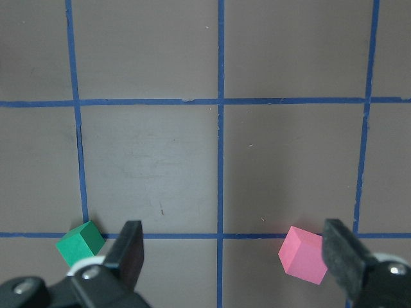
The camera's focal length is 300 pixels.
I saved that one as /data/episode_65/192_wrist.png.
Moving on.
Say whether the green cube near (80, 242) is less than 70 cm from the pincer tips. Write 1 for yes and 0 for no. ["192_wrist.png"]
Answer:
1
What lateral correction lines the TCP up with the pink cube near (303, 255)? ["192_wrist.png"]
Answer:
Roughly 12.8 cm to the right for the pink cube near (303, 255).
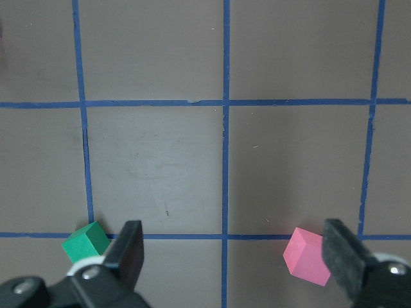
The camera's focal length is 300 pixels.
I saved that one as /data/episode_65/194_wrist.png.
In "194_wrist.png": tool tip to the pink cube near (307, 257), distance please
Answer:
The pink cube near (307, 257) is 36.1 cm away.
